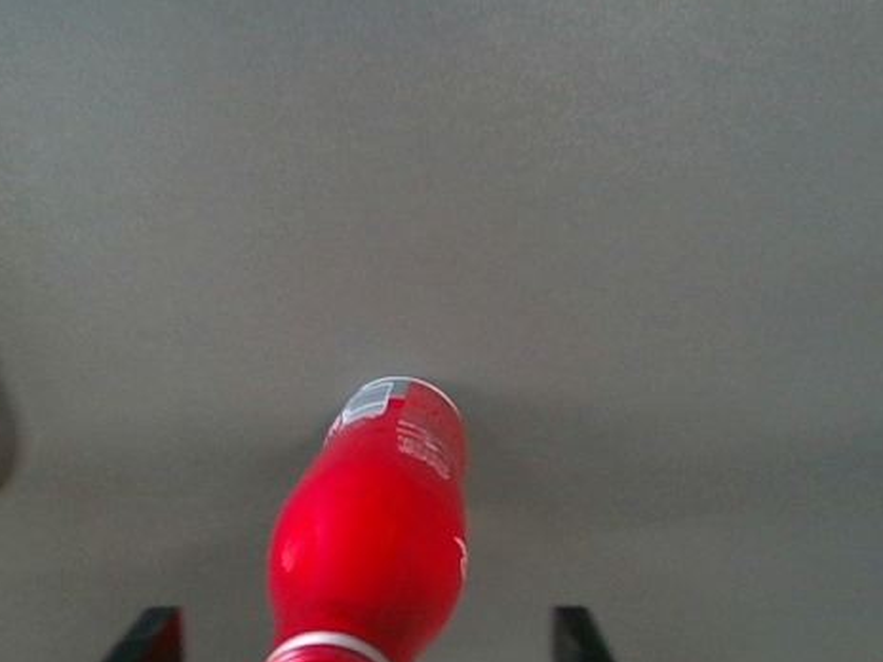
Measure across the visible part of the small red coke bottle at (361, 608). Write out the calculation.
Physical span: about 3.7 cm
Opposite edges: (268, 590), (443, 625)
Span in pixels = sqrt((443 - 268)^2 + (625 - 590)^2) = 178 px
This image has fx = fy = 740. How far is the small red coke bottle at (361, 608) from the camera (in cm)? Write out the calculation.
Distance = focal length * physical span / span in pixels = 740 * 3.7 / 178 = 15.4 cm
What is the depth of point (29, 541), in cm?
30.2
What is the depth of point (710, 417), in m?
0.284
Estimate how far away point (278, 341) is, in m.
0.282
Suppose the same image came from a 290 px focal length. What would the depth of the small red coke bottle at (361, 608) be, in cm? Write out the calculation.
Distance = focal length * physical span / span in pixels = 290 * 3.7 / 178 = 6.0 cm
